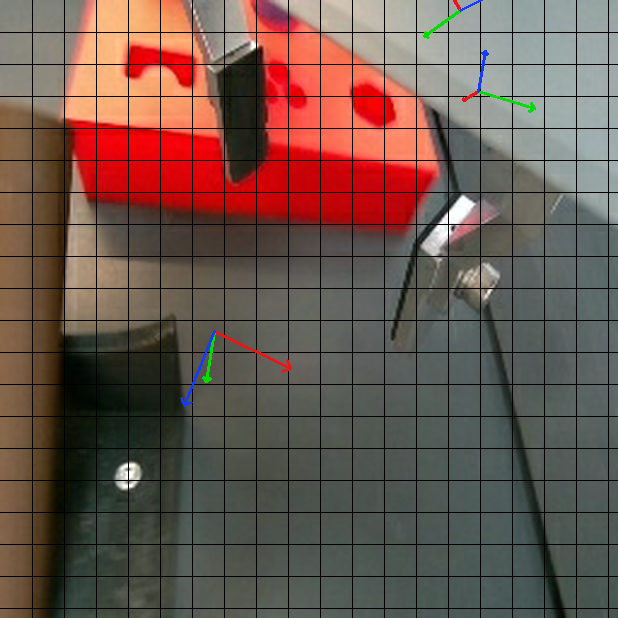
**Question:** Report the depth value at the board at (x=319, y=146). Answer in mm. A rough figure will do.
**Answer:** 235 millimetres

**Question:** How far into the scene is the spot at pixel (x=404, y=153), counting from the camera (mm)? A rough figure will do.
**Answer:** 252 millimetres

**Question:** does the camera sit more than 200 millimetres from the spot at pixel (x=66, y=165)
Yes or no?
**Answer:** no

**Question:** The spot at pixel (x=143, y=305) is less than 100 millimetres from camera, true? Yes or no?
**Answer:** no

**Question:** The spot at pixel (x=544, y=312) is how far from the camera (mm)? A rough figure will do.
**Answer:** 251 millimetres

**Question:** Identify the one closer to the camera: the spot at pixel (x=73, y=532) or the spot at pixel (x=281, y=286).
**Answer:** the spot at pixel (x=73, y=532)

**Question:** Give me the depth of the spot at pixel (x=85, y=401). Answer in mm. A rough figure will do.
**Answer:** 178 millimetres

